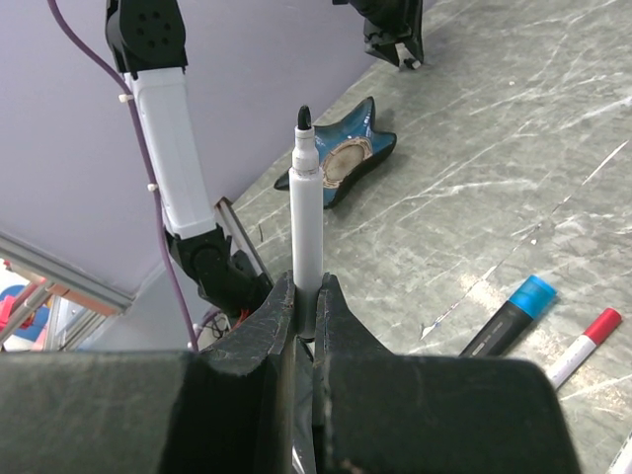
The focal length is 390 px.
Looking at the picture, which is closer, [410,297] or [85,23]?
[410,297]

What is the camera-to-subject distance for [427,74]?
0.645 meters

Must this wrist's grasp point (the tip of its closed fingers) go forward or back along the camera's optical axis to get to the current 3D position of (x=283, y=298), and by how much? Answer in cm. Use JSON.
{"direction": "back", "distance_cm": 3.5}

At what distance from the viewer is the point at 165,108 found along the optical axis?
0.420 metres

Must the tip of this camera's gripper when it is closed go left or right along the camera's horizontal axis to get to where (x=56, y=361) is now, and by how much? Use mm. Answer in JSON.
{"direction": "left", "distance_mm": 18}

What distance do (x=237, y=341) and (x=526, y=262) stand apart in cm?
36.1

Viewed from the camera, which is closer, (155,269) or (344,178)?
(344,178)

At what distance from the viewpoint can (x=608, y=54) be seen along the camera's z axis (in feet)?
1.485

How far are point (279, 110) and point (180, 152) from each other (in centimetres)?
36.6

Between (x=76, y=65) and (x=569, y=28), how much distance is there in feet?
2.367

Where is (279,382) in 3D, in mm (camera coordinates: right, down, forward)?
(-8, 26, 67)

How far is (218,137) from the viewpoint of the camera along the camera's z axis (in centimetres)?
74.4

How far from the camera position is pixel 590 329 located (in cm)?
30.5

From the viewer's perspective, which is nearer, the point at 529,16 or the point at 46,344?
the point at 529,16

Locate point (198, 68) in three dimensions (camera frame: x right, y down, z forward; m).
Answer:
(-0.217, -0.290, 0.673)

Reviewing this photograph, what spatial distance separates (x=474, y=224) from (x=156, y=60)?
379mm

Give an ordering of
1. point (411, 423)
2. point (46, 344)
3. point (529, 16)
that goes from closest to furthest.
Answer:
point (411, 423)
point (529, 16)
point (46, 344)

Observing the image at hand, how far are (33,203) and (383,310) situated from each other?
2.044ft

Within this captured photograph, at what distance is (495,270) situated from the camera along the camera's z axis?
0.388 meters

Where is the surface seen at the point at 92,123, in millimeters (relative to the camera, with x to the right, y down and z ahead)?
(-388, -186, 645)

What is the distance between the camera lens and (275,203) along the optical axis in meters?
0.698

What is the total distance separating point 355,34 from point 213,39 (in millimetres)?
277

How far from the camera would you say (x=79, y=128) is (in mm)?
640

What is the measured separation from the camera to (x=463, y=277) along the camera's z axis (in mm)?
404

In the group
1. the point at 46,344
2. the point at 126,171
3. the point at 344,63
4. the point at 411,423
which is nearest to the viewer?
the point at 411,423

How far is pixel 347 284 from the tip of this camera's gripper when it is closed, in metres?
0.347

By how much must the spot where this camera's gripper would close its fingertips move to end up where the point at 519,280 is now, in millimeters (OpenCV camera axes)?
(193, 25, 218)
